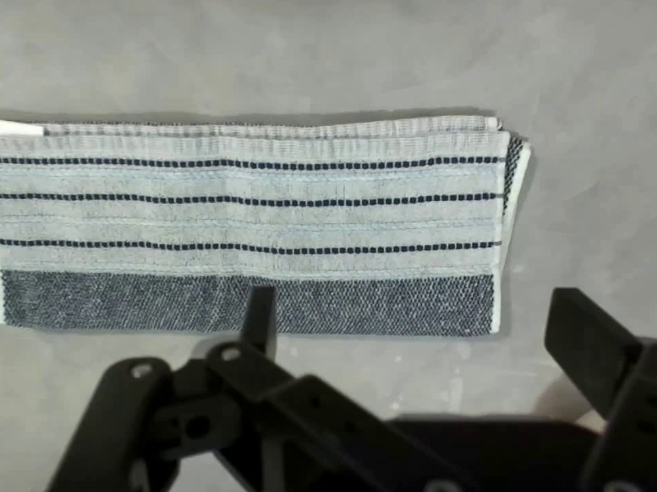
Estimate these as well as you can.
please estimate depth for the small white tag located at column 16, row 128 Answer: It's 0.372 meters away.
Straight-line distance, the small white tag located at column 16, row 128 to pixel column 75, row 105? Answer: They're about 0.047 meters apart.
How far is pixel column 616, row 380 to pixel column 173, row 191? Answer: Approximately 0.322 meters.
Please tell me the depth of pixel column 263, row 44 as seen from the camera. Answer: Roughly 0.352 meters from the viewpoint.
What depth would a depth sensor at the camera report for pixel column 173, row 191? Answer: 0.377 meters, roughly.
What distance is pixel column 634, row 379 from the camera at? Answer: That's 0.100 meters.
distance camera pixel column 425, row 137 Answer: About 0.356 meters from the camera.
